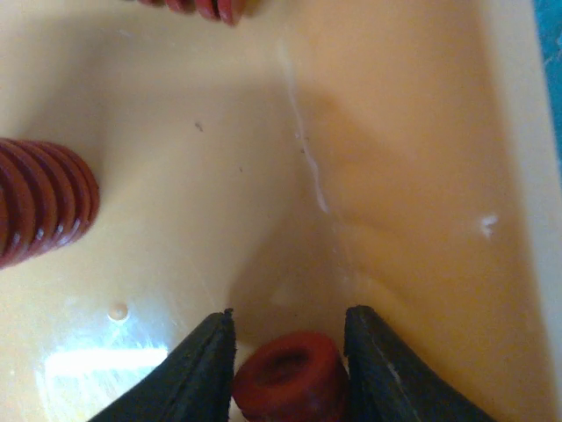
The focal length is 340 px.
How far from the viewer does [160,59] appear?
3.57 inches

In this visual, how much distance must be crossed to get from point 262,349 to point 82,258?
0.188 feet

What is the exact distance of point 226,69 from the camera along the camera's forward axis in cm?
9.2

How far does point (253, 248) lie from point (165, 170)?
3.3 centimetres

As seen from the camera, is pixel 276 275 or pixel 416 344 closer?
pixel 416 344

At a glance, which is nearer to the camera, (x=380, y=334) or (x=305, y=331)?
(x=380, y=334)

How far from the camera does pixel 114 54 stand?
0.294 ft

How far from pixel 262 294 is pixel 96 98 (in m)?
0.072

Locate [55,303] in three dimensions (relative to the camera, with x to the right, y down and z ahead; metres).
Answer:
(-0.065, 0.027, 0.098)

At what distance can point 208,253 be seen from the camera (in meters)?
0.099

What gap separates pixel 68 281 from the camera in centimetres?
9.8

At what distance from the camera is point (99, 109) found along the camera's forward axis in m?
0.092

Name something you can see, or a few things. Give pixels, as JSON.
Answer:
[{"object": "orange tray", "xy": [395, 132]}, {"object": "red spring", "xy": [289, 374]}]

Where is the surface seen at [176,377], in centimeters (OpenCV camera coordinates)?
(-1.8, 3.0, 6.1)

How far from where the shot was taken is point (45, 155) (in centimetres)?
8.0

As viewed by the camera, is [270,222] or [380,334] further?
[270,222]

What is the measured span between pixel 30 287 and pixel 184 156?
0.193ft

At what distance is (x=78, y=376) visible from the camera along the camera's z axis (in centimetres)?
10.2
